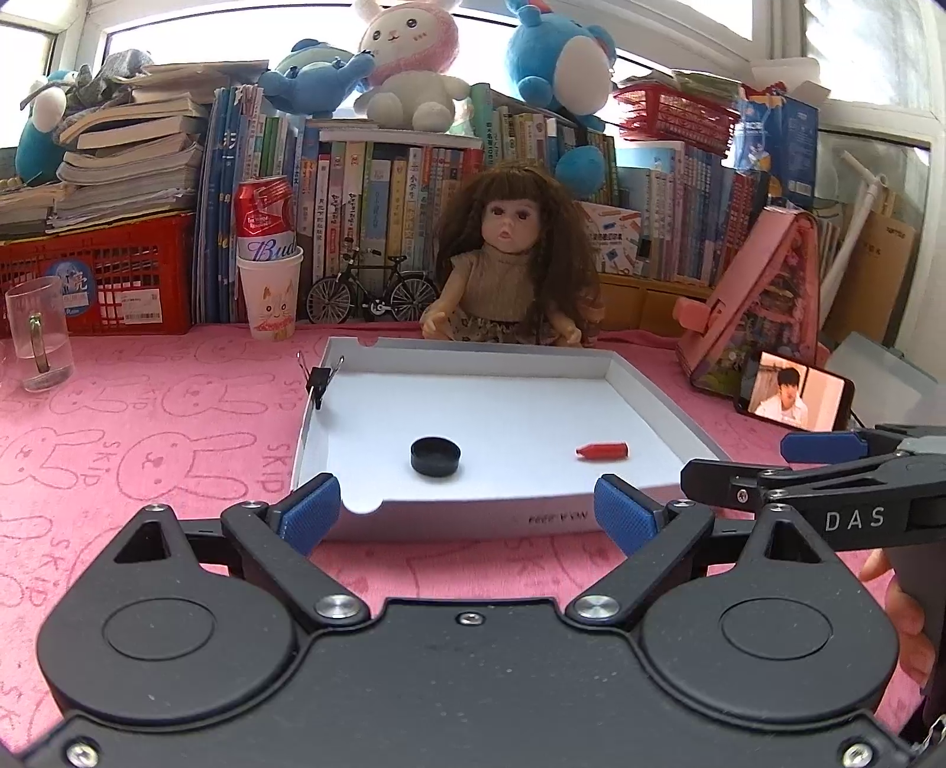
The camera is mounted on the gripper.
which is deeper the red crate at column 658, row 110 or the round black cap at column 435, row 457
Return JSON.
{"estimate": "red crate"}
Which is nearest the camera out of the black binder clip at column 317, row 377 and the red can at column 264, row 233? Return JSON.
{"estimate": "black binder clip"}
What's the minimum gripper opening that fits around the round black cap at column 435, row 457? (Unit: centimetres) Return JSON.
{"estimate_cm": 3.3}
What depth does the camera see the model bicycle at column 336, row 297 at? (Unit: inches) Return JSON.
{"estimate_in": 21.0}
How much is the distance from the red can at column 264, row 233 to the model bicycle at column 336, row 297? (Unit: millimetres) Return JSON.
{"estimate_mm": 142}
